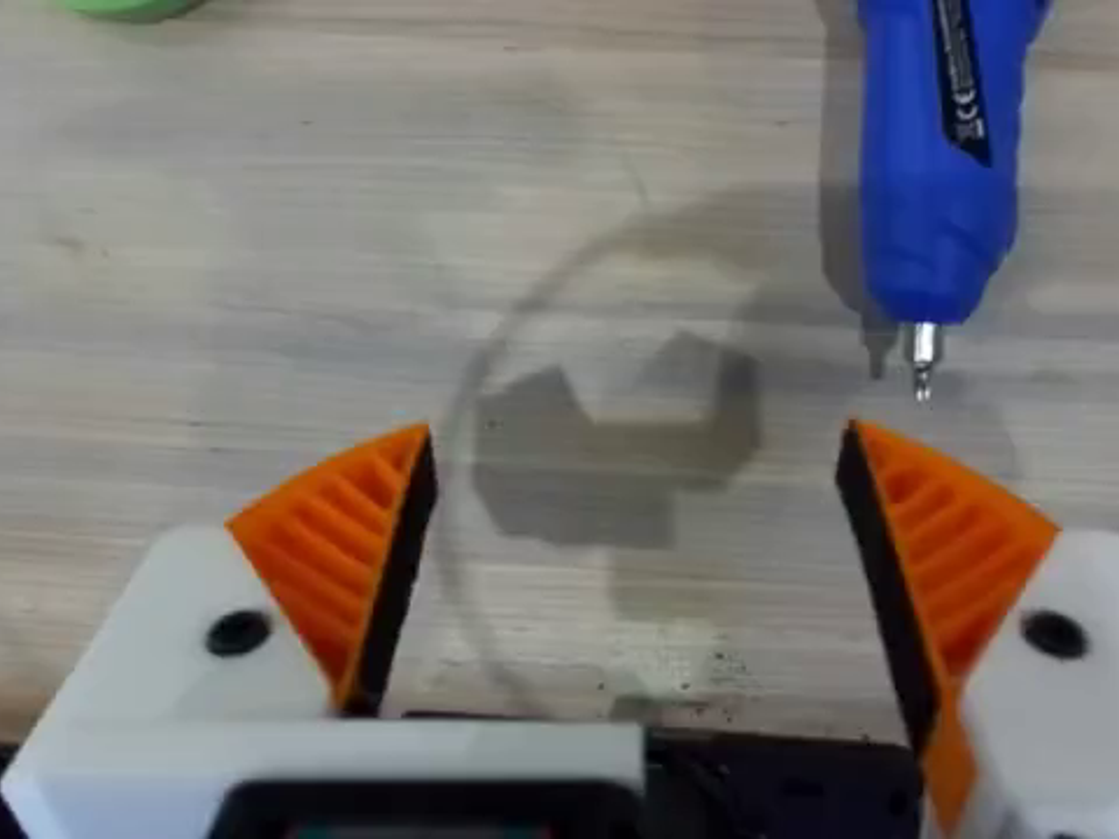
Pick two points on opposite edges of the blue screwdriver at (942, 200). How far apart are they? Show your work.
Actual span ≈ 4.3 cm
Endpoints: (861, 200), (1015, 200)
Apparent span = 1015 − 861 = 154 px
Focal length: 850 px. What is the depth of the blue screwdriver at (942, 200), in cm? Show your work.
Depth = focal length × actual span ÷ apparent span = 850 × 4.3 ÷ 154 = 23.7 cm
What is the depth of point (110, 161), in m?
0.30
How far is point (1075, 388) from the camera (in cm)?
29.6
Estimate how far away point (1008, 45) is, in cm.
24.2
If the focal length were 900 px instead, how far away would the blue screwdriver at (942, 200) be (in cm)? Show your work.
Depth = focal length × actual span ÷ apparent span = 900 × 4.3 ÷ 154 = 25.1 cm
